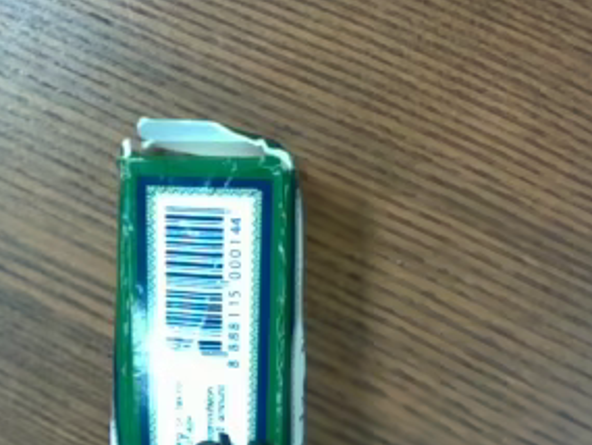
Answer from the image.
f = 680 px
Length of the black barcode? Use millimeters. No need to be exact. Around 23 mm long.
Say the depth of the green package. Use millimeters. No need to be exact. Roughly 106 mm from the viewpoint.
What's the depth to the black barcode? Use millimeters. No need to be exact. The depth is 104 mm.
